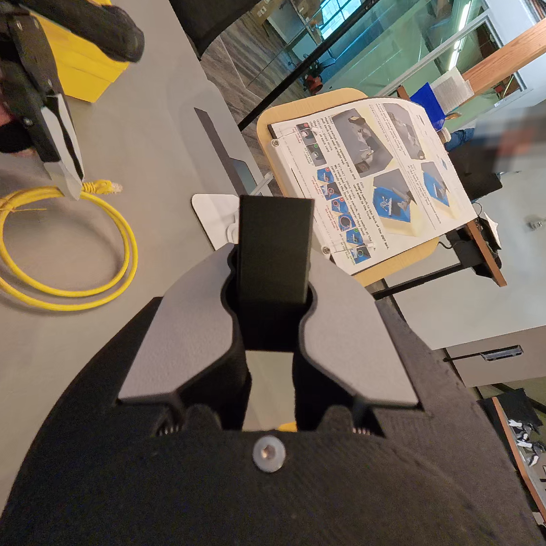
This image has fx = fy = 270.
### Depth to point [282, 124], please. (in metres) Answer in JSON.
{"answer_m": 0.450}

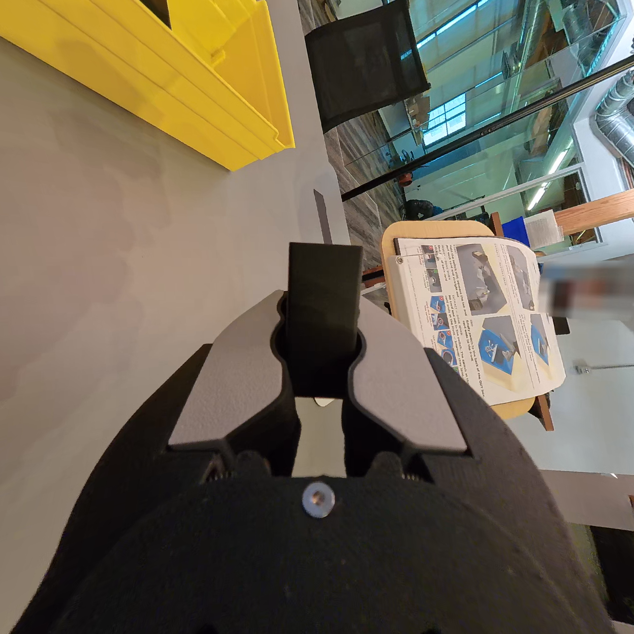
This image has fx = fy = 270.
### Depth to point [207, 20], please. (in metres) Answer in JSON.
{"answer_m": 0.357}

